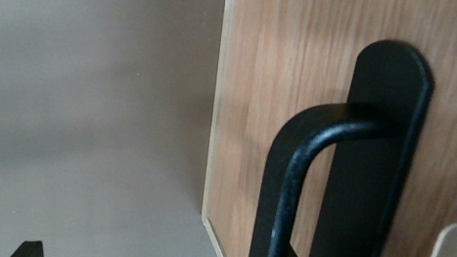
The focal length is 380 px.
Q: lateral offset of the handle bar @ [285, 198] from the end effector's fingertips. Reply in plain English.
4.4 cm right to line up with the handle bar @ [285, 198].
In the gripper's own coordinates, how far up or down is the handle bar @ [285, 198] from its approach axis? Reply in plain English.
Move 3.1 cm up.
